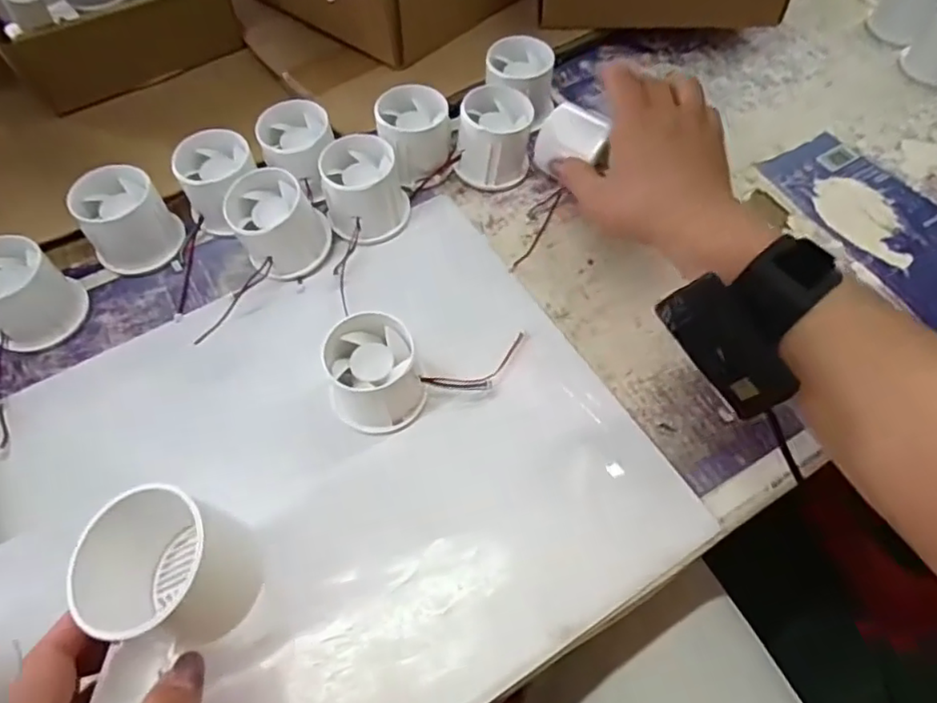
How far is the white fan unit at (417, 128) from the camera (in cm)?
44.8
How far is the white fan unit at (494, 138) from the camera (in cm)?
44.9
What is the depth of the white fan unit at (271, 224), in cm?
41.0
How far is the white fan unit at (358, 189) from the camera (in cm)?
42.3
